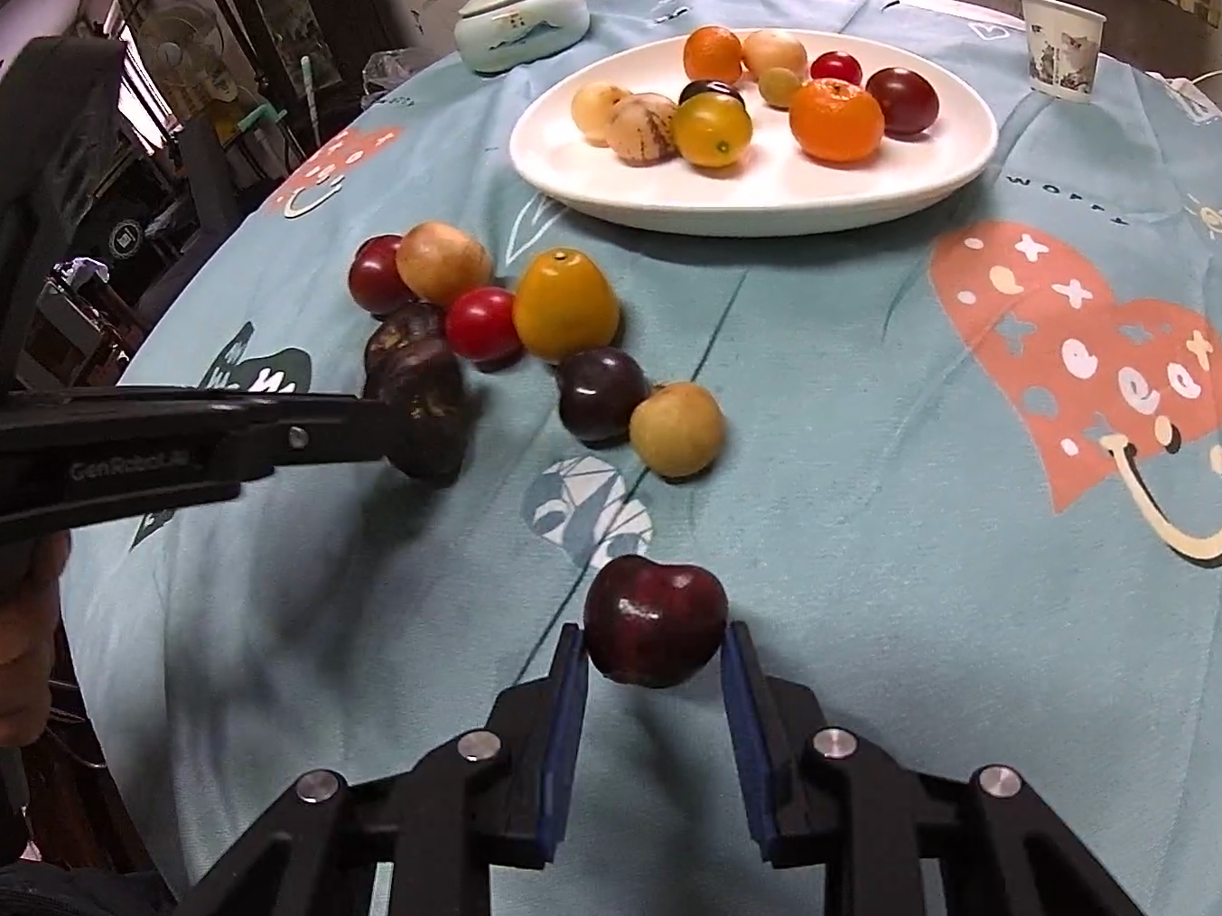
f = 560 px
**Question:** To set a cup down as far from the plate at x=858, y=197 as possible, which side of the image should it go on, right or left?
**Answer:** Left.

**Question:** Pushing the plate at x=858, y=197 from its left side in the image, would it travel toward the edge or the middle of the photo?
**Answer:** The edge.

